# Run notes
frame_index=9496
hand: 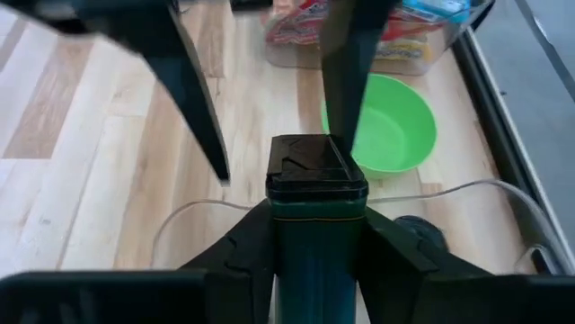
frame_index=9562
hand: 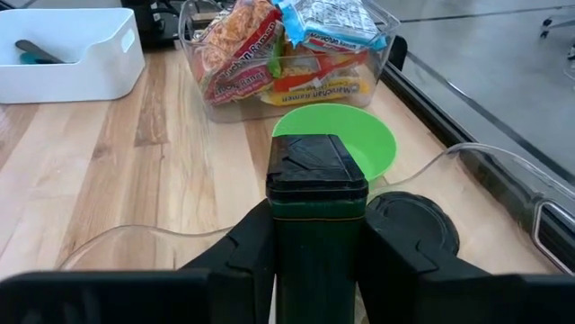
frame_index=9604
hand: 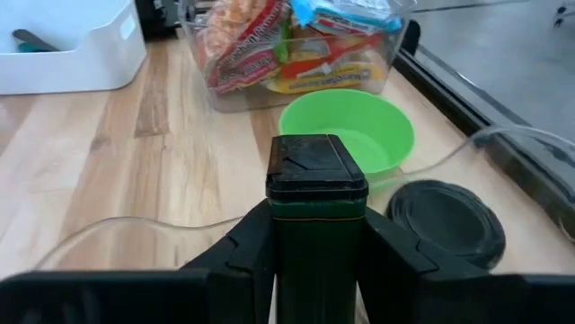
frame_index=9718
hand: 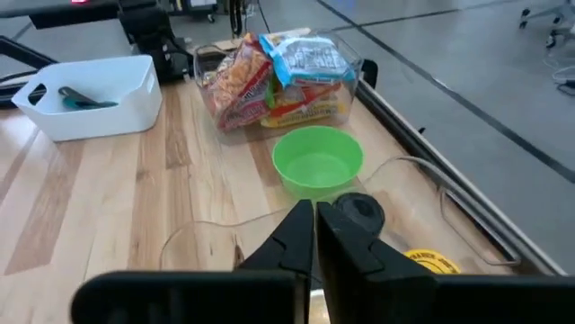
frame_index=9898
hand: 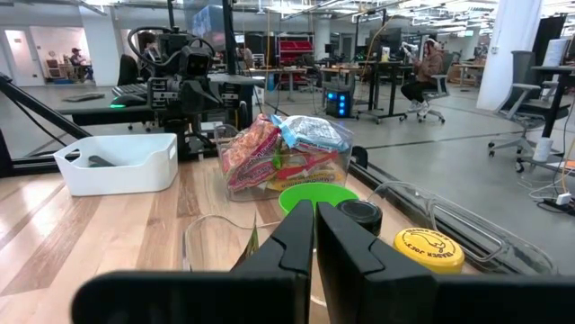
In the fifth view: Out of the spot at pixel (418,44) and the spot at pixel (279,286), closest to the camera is the spot at pixel (279,286).
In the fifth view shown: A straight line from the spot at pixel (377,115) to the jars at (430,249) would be 504.9 centimeters long.
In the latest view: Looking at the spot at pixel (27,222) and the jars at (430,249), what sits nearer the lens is the jars at (430,249).
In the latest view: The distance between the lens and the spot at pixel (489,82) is 472.5 centimeters.
